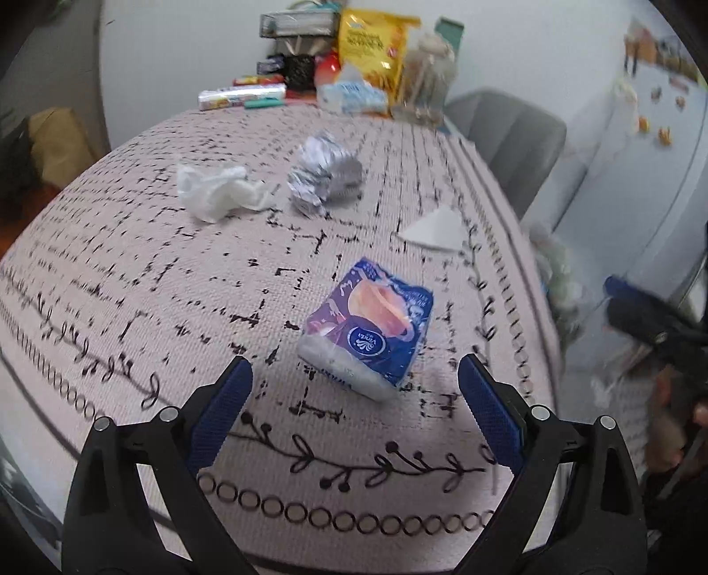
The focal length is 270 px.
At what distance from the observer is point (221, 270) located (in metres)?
0.171

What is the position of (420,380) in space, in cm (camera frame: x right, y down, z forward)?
(3.7, 5.4, 14.2)

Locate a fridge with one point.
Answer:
(646, 146)

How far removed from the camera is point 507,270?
0.221 metres

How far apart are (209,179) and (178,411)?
0.156 m

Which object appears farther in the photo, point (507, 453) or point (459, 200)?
point (459, 200)

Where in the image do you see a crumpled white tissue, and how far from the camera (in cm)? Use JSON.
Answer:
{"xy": [217, 192], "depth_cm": 16.9}

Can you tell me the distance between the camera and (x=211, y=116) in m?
0.422

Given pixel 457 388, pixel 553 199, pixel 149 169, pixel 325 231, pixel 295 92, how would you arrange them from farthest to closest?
pixel 553 199, pixel 295 92, pixel 149 169, pixel 325 231, pixel 457 388

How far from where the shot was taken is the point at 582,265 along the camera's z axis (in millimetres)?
837

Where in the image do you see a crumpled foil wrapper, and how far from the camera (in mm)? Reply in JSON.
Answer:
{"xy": [325, 175], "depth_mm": 195}

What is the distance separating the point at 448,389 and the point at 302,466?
89mm

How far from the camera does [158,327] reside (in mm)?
134

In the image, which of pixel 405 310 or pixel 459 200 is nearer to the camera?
pixel 405 310

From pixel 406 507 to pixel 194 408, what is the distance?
0.103 m

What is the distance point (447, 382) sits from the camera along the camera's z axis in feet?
0.468

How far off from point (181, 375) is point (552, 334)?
26.6cm

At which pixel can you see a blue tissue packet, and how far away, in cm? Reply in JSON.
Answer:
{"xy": [369, 325], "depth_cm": 13.8}

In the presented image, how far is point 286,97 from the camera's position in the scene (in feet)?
1.654

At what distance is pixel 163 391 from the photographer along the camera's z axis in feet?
0.363

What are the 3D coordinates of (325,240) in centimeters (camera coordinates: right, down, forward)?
(-2.1, -3.3, 20.5)
